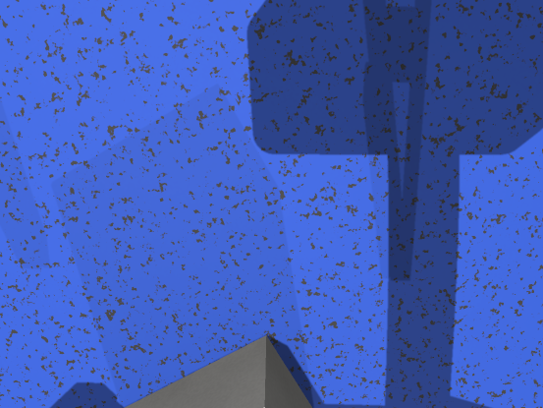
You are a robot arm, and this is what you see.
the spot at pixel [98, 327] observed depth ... 134 millimetres
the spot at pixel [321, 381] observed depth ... 138 millimetres
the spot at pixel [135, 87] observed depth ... 118 millimetres
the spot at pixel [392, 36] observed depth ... 115 millimetres
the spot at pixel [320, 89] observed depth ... 118 millimetres
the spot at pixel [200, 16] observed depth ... 114 millimetres
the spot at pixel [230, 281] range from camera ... 131 millimetres
